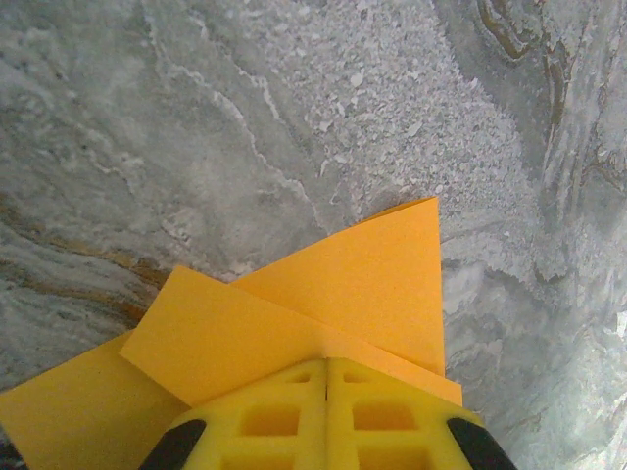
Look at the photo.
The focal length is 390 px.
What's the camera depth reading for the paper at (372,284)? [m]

0.095m

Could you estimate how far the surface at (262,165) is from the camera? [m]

0.074m

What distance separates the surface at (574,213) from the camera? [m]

0.181m

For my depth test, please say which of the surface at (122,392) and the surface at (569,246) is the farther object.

The surface at (569,246)

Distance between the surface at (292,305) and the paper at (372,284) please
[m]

0.023m

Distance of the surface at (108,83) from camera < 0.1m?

Yes

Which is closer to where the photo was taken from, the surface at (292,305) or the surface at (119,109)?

The surface at (119,109)

